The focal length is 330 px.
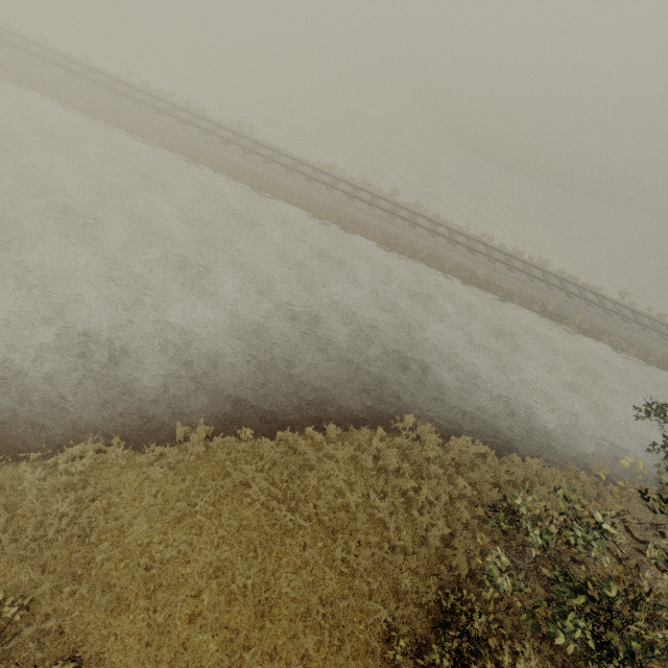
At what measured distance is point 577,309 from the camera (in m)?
21.4

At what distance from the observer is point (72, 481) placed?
7.82 m

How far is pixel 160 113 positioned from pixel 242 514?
23281 mm

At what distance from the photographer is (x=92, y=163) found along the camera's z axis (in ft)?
55.1

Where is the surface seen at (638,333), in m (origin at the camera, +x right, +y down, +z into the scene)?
(19.78, -0.03, 21.72)

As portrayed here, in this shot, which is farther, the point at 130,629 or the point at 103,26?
the point at 103,26

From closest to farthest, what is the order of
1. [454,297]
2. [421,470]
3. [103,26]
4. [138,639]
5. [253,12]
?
[138,639] < [421,470] < [454,297] < [103,26] < [253,12]

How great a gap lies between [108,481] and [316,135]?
100ft

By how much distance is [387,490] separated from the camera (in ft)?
32.3

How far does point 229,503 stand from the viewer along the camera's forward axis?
8.60 m

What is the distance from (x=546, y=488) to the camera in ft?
37.2

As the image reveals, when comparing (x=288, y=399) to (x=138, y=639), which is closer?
(x=138, y=639)

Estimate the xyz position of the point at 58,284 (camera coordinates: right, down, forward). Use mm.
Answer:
(-9508, -1714, 11547)

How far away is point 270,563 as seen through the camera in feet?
26.4

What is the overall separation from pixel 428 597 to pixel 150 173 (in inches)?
847

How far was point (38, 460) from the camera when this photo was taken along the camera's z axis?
7.95 meters

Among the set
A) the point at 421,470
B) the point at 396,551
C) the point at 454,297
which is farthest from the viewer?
the point at 454,297

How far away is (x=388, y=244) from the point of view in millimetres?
20109
